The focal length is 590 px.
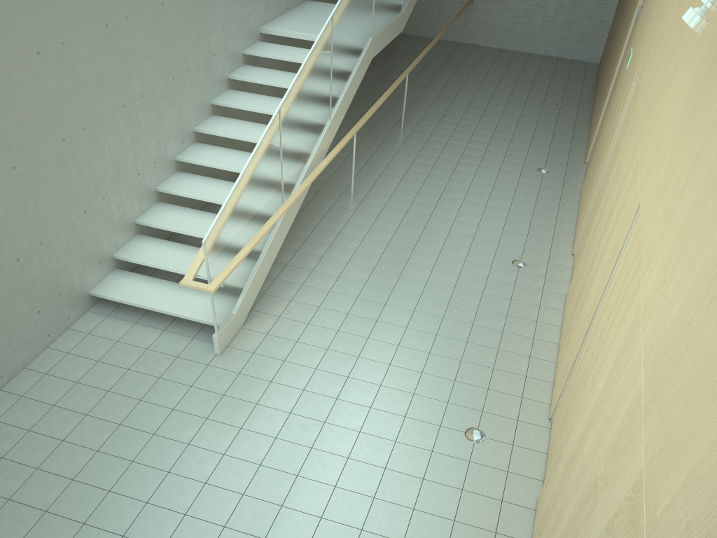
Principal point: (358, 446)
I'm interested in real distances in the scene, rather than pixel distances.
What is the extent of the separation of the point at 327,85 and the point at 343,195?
168 cm

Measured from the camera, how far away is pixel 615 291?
4.04 metres

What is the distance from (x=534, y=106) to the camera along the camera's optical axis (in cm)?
1109

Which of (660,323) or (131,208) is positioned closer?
(660,323)

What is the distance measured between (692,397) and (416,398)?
3.57m

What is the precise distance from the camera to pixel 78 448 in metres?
4.85

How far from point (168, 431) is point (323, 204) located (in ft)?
14.5

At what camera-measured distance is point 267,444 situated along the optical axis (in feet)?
16.4

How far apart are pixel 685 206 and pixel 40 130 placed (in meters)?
4.94

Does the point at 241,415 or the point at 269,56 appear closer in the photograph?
the point at 241,415

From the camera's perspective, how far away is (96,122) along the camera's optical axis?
218 inches

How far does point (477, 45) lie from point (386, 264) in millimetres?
10081

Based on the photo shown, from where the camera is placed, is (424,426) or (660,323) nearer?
(660,323)

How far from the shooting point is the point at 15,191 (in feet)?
15.9

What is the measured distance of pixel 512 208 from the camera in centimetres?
821

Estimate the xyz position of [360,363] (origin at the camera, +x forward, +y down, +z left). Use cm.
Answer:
(578, -81, -2)

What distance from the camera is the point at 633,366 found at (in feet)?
9.40

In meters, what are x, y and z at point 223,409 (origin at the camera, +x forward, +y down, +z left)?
(5.25, -0.33, 1.19)

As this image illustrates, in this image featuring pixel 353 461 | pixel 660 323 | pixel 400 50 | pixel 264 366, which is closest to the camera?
pixel 660 323

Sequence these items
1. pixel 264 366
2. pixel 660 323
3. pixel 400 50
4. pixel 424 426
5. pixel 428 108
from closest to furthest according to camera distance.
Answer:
pixel 660 323
pixel 424 426
pixel 264 366
pixel 428 108
pixel 400 50

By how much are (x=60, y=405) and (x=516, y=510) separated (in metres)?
3.95

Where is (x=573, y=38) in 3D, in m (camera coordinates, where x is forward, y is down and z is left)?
(13.11, -9.01, -4.74)

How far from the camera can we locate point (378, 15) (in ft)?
25.1
